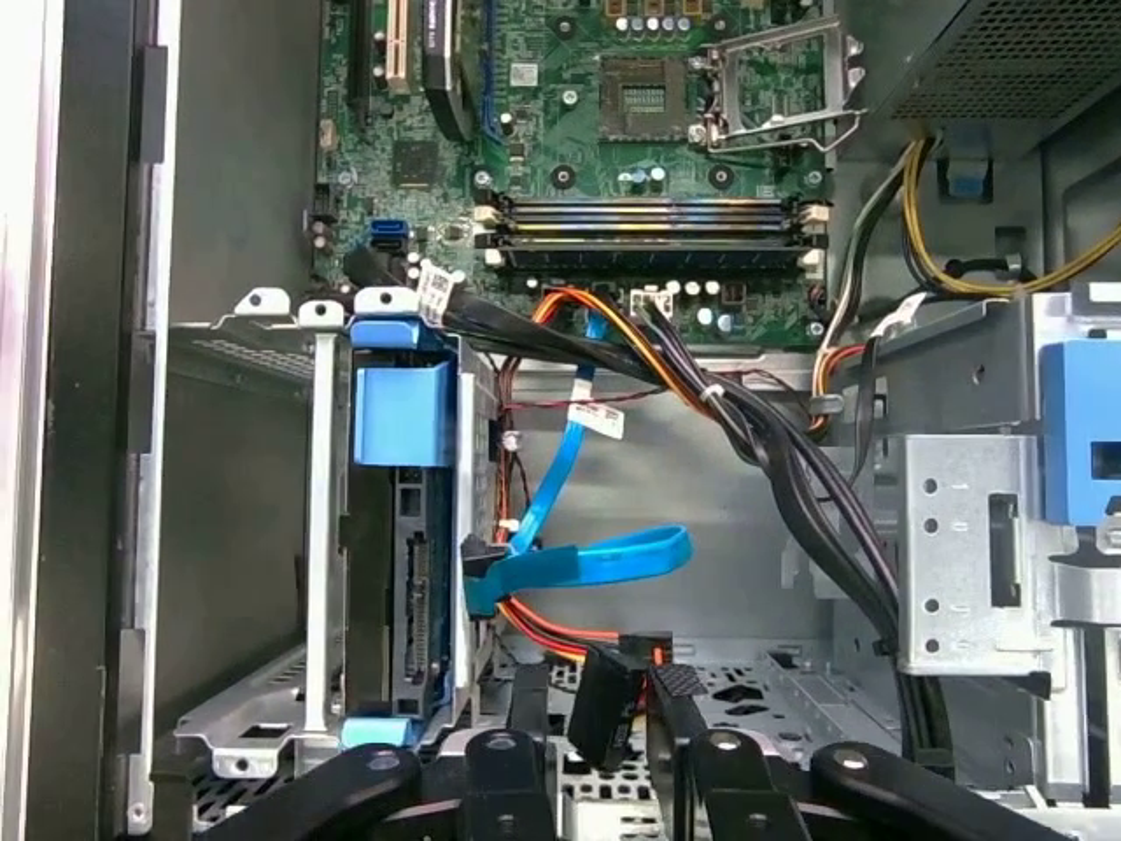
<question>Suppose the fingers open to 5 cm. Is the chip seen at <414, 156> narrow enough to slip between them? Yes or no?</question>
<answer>yes</answer>
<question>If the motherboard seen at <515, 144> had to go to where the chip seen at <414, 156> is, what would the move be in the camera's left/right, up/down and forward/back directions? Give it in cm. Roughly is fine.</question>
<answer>5 left / 0 down / 0 forward</answer>
